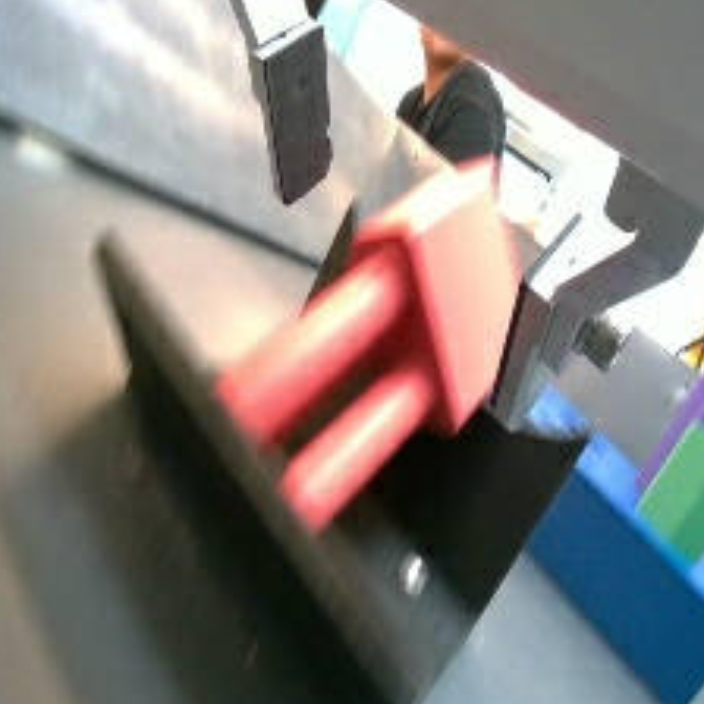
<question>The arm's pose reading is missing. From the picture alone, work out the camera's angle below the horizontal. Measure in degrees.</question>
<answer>14 degrees</answer>
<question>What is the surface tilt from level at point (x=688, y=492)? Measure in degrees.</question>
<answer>88 degrees</answer>
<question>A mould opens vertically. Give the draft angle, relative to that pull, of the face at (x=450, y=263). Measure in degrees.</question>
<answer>29 degrees</answer>
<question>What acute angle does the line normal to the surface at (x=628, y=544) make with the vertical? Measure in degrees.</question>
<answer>89 degrees</answer>
